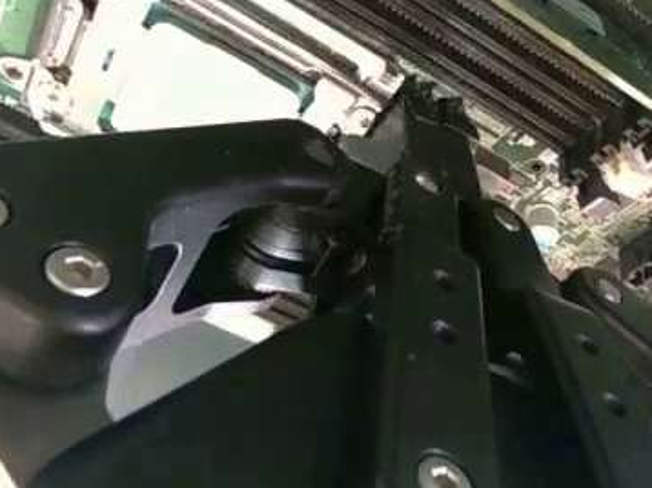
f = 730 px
depth difference (point (645, 264) farther than point (490, 263)) - 7.8 centimetres
Distance (point (399, 91), point (645, 264)) - 8.6 centimetres
range to point (461, 261) - 9.6 centimetres
point (399, 91)/point (132, 441) farther from lens - Point (399, 91)
distance between point (294, 57) and point (490, 263) - 7.9 centimetres
direct distance point (184, 432)–point (461, 261) - 4.5 centimetres
point (294, 57) depth from viewpoint - 16.5 centimetres
